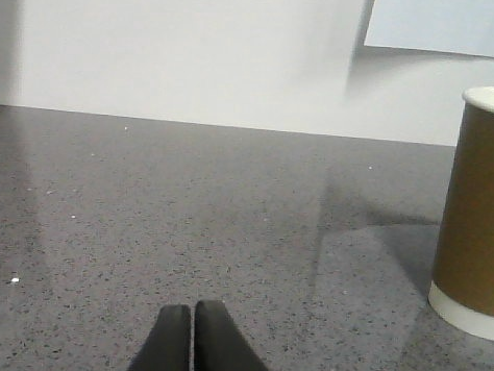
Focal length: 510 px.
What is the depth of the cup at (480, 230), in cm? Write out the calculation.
True size ≈ 14.2 cm
Edge pixels: (480, 88), (480, 336)
Size in the image = 336 - 88 = 248 px
Depth = focal length * true size / size in the image = 510 * 14.2 / 248 = 29.2 cm
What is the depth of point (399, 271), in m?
0.35
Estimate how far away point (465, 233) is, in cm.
29.0
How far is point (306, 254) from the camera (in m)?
0.36
